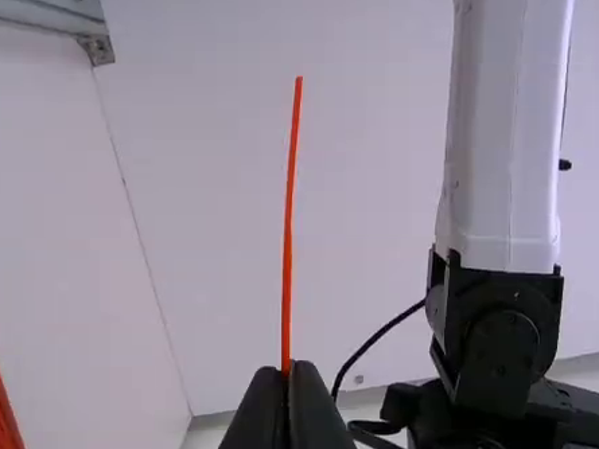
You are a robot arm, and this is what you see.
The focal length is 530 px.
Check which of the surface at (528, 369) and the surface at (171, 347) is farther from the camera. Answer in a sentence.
Between the surface at (171, 347) and the surface at (528, 369), the one that lies farther from the camera is the surface at (171, 347).
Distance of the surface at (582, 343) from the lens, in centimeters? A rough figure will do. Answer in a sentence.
In this image, the depth of the surface at (582, 343) is roughly 88 centimeters.
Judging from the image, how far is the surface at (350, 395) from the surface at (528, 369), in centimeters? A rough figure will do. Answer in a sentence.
The actual distance between the surface at (350, 395) and the surface at (528, 369) is close to 68 centimeters.
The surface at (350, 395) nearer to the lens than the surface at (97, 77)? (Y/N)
N.
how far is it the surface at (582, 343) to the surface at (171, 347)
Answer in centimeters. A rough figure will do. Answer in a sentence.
The Euclidean distance from the surface at (582, 343) to the surface at (171, 347) measures 68 centimeters.
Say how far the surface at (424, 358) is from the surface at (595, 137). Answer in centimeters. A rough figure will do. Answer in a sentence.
In the real scene, the surface at (424, 358) and the surface at (595, 137) are separated by 44 centimeters, point to point.
